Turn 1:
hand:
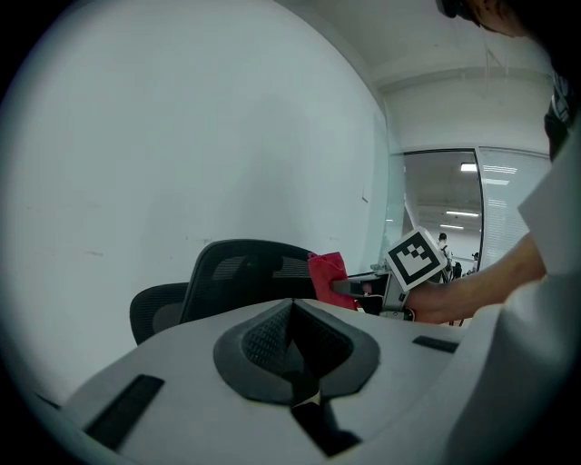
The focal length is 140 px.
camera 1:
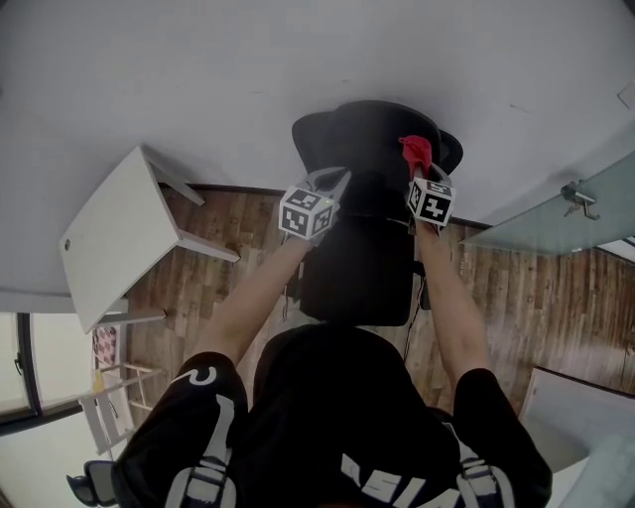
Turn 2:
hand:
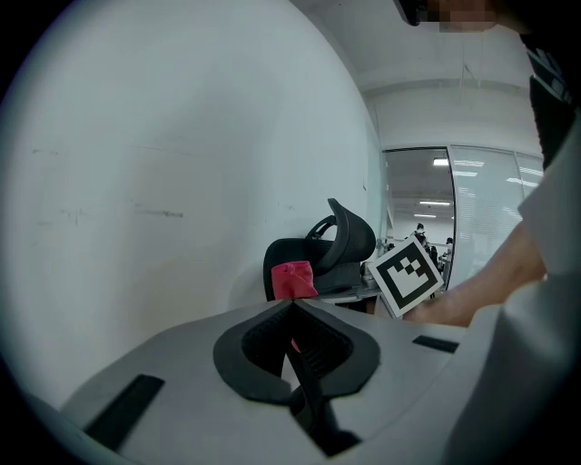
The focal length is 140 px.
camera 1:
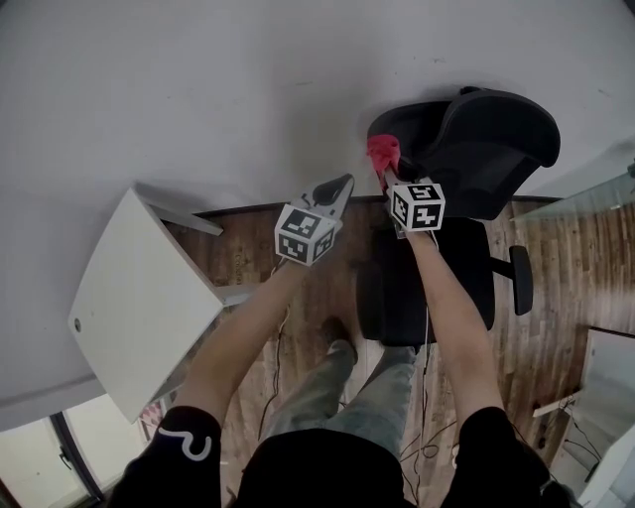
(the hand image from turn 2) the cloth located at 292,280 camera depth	191 millimetres
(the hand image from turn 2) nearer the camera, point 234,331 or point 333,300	Point 234,331
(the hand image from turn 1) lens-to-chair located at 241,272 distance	238 millimetres
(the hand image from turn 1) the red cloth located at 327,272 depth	252 millimetres
